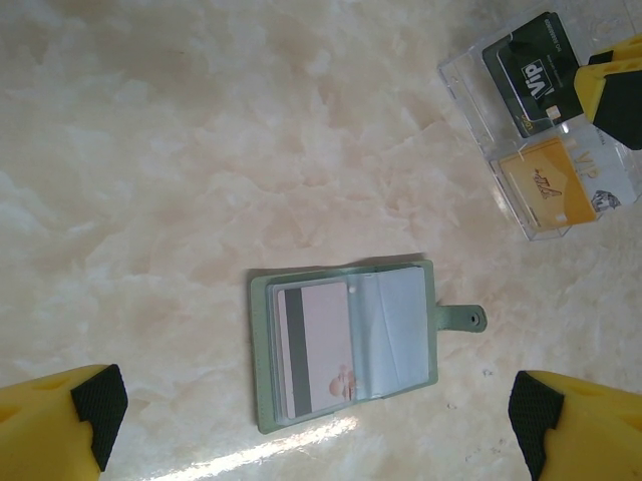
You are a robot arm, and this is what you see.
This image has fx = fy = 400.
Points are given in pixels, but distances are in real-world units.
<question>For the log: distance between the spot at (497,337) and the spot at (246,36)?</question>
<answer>Close to 33.7 centimetres.</answer>
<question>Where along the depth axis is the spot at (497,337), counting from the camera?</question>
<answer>I'd estimate 37.4 centimetres.</answer>
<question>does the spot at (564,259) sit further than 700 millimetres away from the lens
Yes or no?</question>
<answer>No.</answer>
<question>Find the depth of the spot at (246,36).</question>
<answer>It's about 26.7 centimetres away.</answer>
